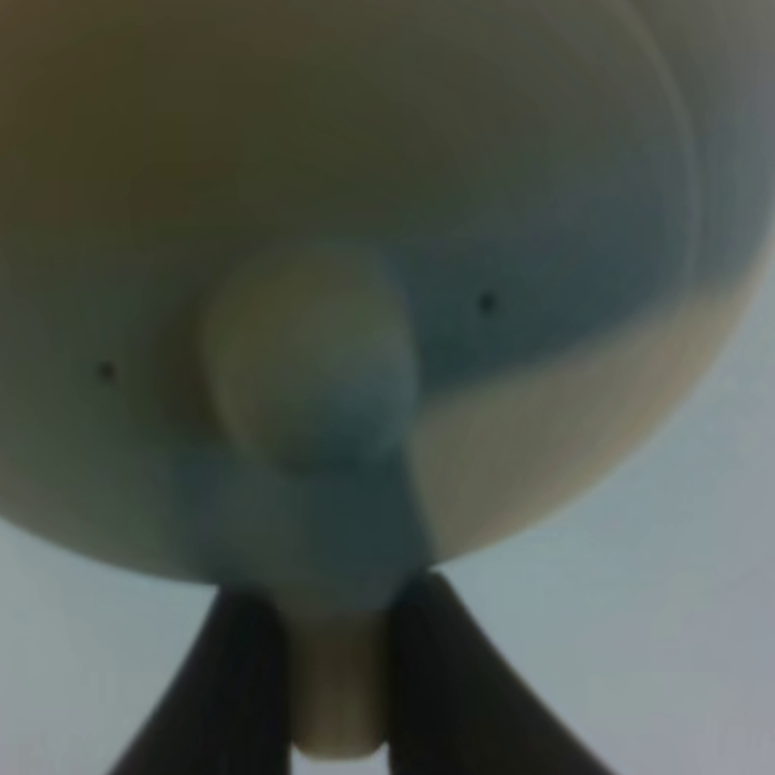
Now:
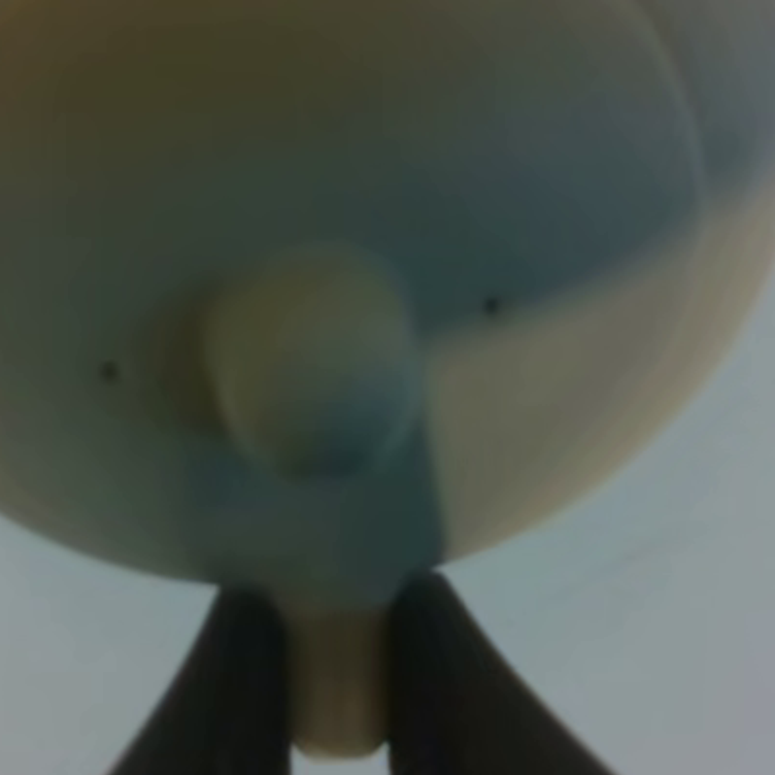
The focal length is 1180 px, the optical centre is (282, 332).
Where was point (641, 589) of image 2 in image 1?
out of view
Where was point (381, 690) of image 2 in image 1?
on the gripper
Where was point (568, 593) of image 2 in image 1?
[750, 581]
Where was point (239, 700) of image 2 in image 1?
on the gripper
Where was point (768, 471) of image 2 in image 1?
out of view
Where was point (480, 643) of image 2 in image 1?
on the gripper
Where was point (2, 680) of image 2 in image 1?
hidden
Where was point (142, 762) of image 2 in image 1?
on the gripper
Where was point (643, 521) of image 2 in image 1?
out of view
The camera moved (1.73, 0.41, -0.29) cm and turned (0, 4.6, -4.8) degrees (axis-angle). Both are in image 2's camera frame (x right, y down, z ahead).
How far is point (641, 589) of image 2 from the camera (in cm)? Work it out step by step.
Same point in image 1: out of view, so can't triangulate
Depth by eye: about 40.6 cm
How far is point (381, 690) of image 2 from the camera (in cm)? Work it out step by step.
Same point in image 1: it moves with the camera, so can't triangulate
Depth by eye: about 11.4 cm
